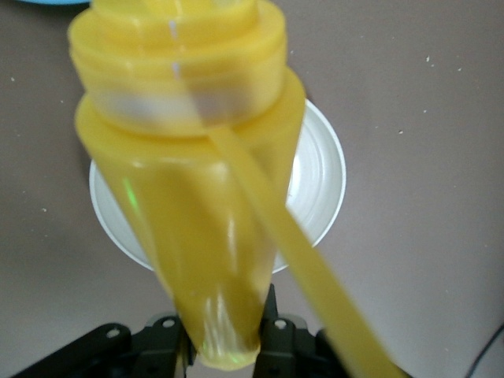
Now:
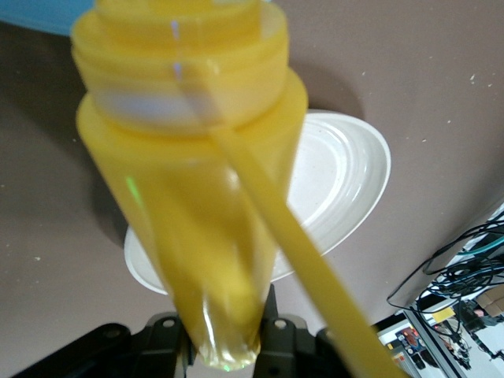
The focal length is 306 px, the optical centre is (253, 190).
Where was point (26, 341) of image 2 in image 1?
[41, 305]
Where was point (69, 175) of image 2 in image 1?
[61, 132]
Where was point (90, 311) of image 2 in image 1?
[90, 285]
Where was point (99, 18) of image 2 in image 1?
moved
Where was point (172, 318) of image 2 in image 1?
on the gripper
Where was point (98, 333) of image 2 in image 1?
on the gripper
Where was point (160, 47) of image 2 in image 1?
moved
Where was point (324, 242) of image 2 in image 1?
hidden
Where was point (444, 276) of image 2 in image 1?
out of view
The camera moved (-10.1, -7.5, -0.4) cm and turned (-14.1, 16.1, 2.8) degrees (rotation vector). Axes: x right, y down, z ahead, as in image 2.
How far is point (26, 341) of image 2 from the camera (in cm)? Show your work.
In image 1: (41, 305)
Lens distortion: small
Corrected for the turn = (41, 305) rotated by (14.1, -16.1, -2.8) degrees = (-90, 258)
Parallax in x = -90 - 26 = -116 px
Pixels from centre = -90 - 253 = -343 px
Depth = (focal length * move right - pixels from centre * move ahead) / parallax = (306 * (-10.1) - (-343) * (-0.4)) / (-116) = (-3090.6 - 137.2) / (-116) = -3227.8 / (-116) = 27.8 cm
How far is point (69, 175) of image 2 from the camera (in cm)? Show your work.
In image 1: (61, 132)
Lens distortion: small
Corrected for the turn = (61, 132) rotated by (14.1, -16.1, -2.8) degrees = (-125, 34)
Parallax in x = -125 - 69 = -194 px
Pixels from centre = -125 - 253 = -378 px
Depth = (focal length * move right - pixels from centre * move ahead) / parallax = (306 * (-10.1) - (-378) * (-0.4)) / (-194) = (-3090.6 - 151.2) / (-194) = -3241.8 / (-194) = 16.7 cm
